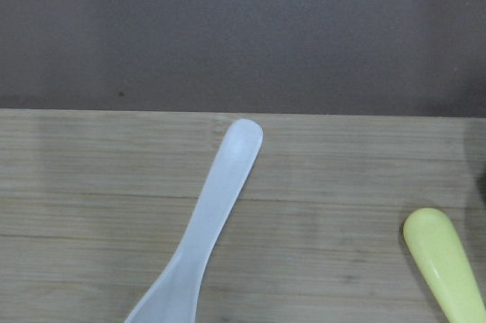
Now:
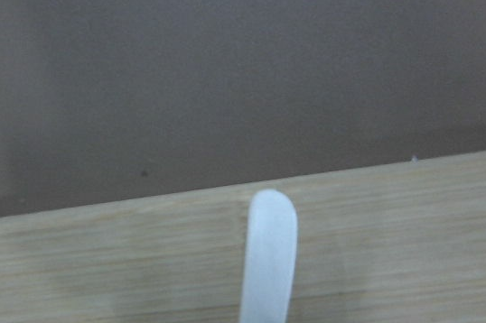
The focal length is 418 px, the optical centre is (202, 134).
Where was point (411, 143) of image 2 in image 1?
[325, 101]
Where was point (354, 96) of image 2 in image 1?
[289, 60]
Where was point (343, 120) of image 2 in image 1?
[278, 76]
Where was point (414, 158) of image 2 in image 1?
[326, 113]
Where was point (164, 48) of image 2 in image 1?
[154, 0]
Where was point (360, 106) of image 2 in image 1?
[293, 68]
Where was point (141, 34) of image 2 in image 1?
out of view
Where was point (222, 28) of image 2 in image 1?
out of view
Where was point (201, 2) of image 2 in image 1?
out of view
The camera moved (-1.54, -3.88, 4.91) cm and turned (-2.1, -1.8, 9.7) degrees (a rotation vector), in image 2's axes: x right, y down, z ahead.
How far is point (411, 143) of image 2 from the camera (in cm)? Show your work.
Match in image 1: (325, 101)
Lens distortion: small
Corrected for the turn = (325, 101) rotated by (2.1, 1.8, -9.7) degrees = (331, 64)
Shift in x = 331 - 411 = -80 px
Pixels from centre = 331 - 202 = 129 px
Depth = (focal length * move right - pixels from centre * move ahead) / shift = (418 * (-1.54) - 129 * 4.91) / (-80) = (-643.72 - 633.39) / (-80) = -1277.11 / (-80) = 16.0 cm
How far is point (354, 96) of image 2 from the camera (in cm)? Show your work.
Match in image 1: (289, 60)
Lens distortion: small
Corrected for the turn = (289, 60) rotated by (2.1, 1.8, -9.7) degrees = (288, 29)
Shift in y = 29 - 96 = -67 px
Pixels from centre = 29 - 134 = -105 px
Depth = (focal length * move down - pixels from centre * move ahead) / shift = (418 * (-3.88) - (-105) * 4.91) / (-67) = (-1621.84 - (-515.55)) / (-67) = -1106.29 / (-67) = 16.5 cm
